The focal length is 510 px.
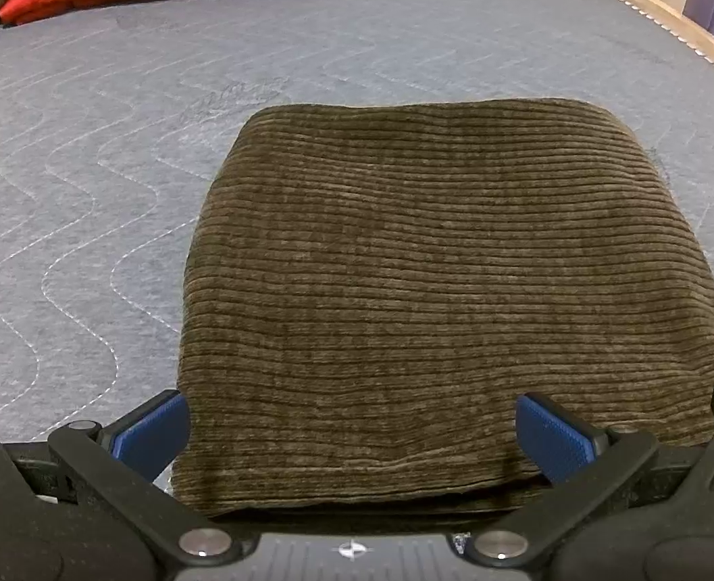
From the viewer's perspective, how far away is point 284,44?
57.5 cm

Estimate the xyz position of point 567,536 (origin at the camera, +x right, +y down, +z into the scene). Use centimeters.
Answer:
(3.0, 3.5, 6.2)

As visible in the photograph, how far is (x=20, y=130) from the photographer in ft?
1.374

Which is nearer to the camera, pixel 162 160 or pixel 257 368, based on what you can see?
pixel 257 368

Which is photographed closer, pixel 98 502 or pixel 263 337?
pixel 98 502

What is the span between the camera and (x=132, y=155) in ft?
1.297

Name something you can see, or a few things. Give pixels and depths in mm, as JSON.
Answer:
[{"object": "bed", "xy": [33, 201], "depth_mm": 348}, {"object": "pants", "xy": [425, 283], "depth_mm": 244}]

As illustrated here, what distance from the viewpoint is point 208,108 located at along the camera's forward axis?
1.489 ft

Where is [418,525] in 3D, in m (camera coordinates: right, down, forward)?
(0.026, 0.101, 0.200)

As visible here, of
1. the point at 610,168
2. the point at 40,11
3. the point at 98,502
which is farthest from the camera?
the point at 40,11

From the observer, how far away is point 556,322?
23.8 cm

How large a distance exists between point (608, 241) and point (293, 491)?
0.717ft

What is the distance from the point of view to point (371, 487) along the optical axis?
0.607ft

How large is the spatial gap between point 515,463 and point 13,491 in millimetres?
180

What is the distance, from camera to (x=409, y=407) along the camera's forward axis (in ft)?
0.681

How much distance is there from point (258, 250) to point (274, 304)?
0.101ft

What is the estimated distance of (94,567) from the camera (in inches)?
2.05
